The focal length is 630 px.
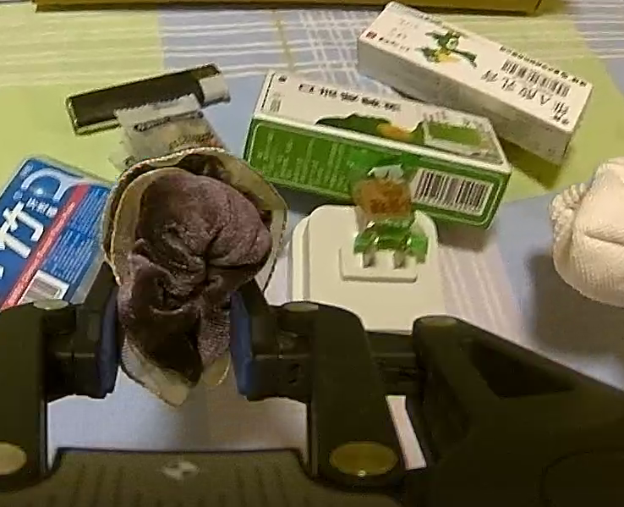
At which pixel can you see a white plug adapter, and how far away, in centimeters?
(365,273), 24.1 centimeters

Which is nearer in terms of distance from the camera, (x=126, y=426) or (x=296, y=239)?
(x=126, y=426)

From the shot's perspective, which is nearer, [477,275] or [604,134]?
[477,275]

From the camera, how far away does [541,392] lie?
0.285ft

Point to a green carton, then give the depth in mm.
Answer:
(374, 145), 254 mm

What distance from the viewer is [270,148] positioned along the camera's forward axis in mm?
256

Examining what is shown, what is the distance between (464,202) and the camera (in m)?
0.267

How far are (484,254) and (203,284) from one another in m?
0.192

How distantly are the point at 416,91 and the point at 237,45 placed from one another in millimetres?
103

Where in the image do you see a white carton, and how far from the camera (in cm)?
(475,78), 29.9 cm

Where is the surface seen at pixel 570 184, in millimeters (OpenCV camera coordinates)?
(144, -32, 327)

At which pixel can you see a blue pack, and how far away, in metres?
(26, 239), 0.219 metres

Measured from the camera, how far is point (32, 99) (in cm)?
29.0

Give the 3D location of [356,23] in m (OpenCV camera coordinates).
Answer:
(0.029, -0.135, 0.359)

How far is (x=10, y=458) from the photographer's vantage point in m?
0.062

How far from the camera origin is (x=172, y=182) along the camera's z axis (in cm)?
13.4

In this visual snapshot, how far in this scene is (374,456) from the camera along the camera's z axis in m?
0.070

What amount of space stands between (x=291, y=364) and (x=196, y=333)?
0.038 m

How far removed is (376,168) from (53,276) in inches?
5.13

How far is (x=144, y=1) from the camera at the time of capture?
0.330 metres

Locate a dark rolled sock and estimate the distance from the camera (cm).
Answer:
(187, 255), 13.2 cm

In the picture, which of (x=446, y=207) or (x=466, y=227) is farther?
(x=466, y=227)
